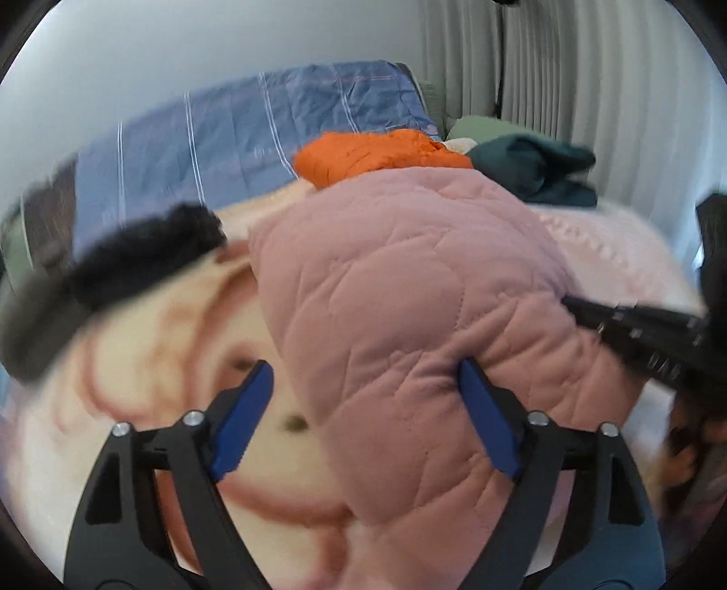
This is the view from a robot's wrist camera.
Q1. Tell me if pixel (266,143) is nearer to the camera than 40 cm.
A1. No

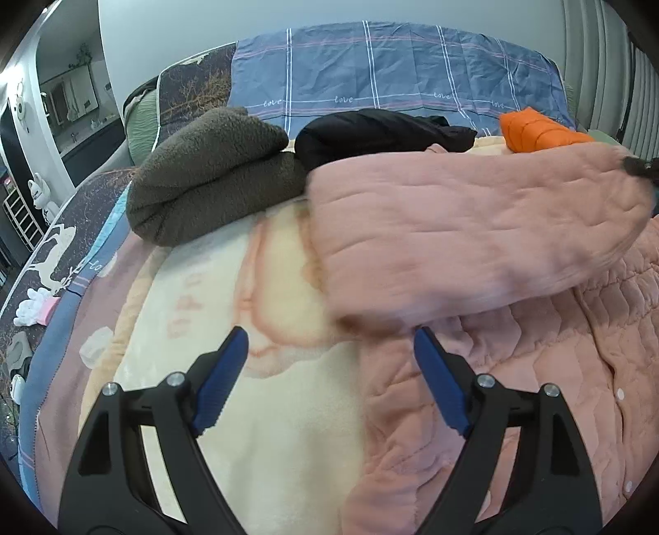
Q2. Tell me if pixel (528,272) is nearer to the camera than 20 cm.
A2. Yes

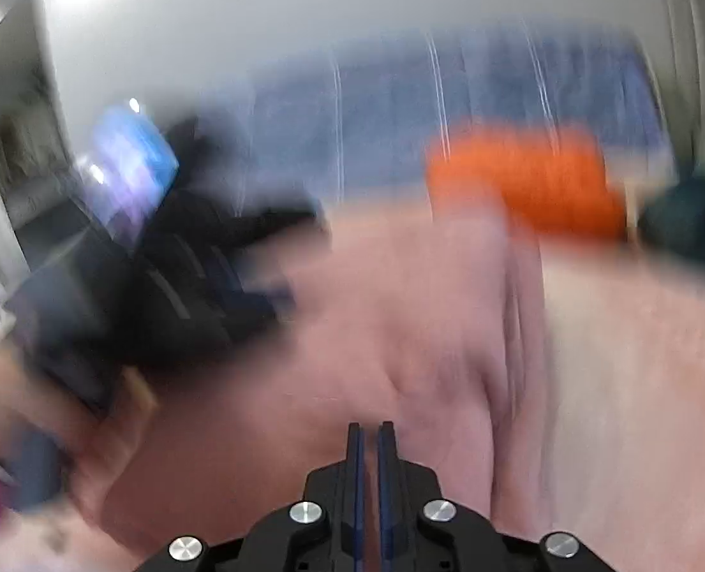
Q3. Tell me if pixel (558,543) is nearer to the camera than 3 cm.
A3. No

